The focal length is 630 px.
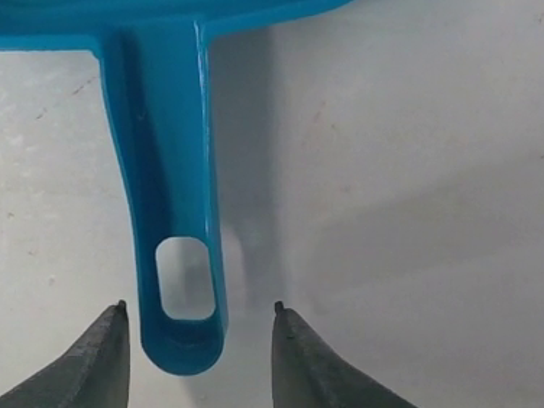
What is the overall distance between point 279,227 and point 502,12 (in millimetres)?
67

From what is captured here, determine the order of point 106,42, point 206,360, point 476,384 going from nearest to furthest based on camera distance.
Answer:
1. point 106,42
2. point 206,360
3. point 476,384

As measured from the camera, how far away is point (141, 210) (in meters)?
0.12

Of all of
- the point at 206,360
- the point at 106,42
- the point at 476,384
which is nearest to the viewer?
the point at 106,42

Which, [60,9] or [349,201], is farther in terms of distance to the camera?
[349,201]

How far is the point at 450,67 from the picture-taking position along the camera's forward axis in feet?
0.47

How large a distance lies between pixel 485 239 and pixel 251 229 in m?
0.06

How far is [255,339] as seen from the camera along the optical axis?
161mm

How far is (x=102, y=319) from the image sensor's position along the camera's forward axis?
0.13 m

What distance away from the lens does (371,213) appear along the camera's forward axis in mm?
153

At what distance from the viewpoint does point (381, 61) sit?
144mm

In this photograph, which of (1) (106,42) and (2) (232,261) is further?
(2) (232,261)

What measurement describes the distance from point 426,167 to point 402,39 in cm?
2.9

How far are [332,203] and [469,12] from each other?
51mm

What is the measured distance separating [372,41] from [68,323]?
4.02 inches

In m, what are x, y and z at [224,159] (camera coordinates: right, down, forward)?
(-0.011, -0.010, 0.149)

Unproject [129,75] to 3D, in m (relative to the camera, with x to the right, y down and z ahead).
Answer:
(-0.028, -0.025, 0.122)

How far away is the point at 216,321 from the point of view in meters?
0.14

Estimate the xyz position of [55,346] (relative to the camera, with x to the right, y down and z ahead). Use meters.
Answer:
(-0.058, 0.038, 0.160)

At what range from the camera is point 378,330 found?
0.526 ft

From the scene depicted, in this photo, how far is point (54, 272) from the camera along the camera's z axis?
155mm

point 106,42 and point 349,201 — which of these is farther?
point 349,201

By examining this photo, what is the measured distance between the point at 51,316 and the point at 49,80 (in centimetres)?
6.1
